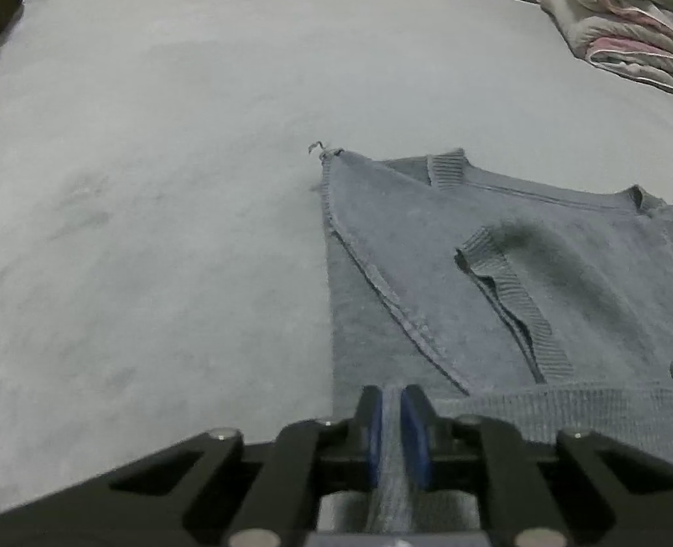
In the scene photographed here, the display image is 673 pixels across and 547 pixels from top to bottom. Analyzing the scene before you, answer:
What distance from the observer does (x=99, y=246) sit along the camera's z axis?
0.262 meters

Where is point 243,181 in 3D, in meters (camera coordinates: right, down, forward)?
(-0.064, -0.062, 0.320)

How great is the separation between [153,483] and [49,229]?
0.253m

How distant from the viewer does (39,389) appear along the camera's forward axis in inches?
7.40

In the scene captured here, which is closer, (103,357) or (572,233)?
(103,357)

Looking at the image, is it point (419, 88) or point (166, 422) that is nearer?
point (166, 422)

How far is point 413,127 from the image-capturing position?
1.335 feet

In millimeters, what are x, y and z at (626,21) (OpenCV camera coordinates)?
(510, -468, 678)

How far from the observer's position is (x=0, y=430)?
0.553 feet

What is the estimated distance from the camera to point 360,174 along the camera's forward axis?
301mm

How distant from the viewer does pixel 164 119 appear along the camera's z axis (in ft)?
1.277

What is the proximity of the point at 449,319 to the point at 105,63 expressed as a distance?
52.0cm

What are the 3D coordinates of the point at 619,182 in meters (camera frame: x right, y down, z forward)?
(0.251, -0.084, 0.376)

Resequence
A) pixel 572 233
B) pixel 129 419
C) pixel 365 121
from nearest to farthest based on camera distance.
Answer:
pixel 129 419 → pixel 572 233 → pixel 365 121

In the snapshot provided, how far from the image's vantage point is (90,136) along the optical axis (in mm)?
362

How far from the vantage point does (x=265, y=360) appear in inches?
8.40

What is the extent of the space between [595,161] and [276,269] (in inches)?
12.77

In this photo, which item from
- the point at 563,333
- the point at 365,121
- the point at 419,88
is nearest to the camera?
the point at 563,333

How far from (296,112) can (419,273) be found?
22.6 centimetres

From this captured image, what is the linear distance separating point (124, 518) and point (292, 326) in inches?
6.60

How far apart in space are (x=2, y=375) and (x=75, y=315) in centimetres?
5.1

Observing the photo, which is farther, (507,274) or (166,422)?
(507,274)

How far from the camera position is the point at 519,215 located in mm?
262
